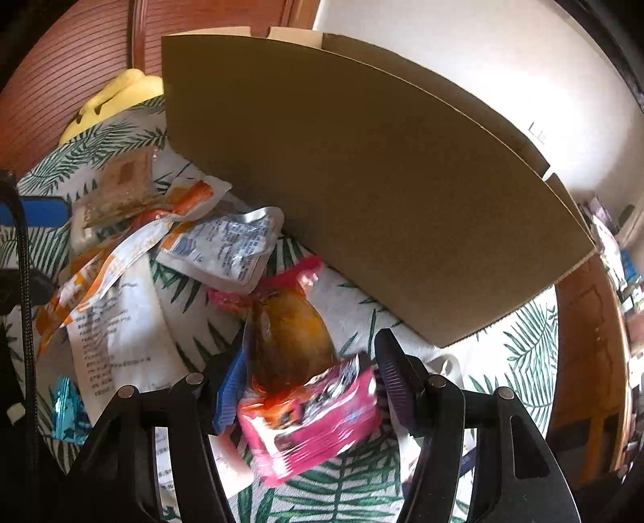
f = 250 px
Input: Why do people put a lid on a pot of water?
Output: So it boils faster
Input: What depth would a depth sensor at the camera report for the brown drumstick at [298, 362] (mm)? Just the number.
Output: 98
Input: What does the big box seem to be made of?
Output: It seems to be made of brown cardboard.
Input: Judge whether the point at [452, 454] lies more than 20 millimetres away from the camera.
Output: Yes
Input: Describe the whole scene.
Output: A black two-fingered gripper reaches over a table covered with a white cloth printed with green leaves. Several food packets and a slip of printed paper lie on it beside a large cardboard box. Bananas sit at the back near a reddish-brown wooden surface.
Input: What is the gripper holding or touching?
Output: A shiny pink snack packet
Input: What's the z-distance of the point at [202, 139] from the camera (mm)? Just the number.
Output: 158
